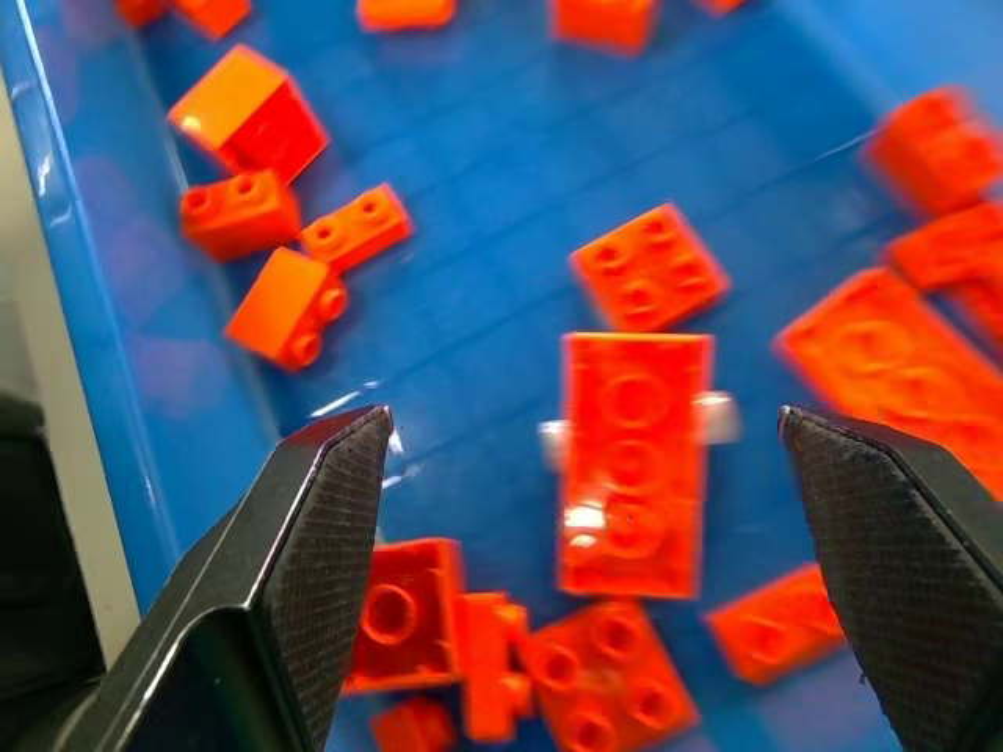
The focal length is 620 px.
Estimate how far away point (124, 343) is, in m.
0.133
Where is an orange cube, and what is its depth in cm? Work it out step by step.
Pixel: (298, 293)
Edges: (263, 356), (317, 262)
Apparent size = sqrt((317 - 263)^2 + (356 - 262)^2) = 108 px
True size: about 3.1 cm
Distance from the camera = focal length * true size / apparent size = 620 * 3.1 / 108 = 17.8 cm
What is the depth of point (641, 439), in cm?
14.7
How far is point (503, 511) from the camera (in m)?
0.164
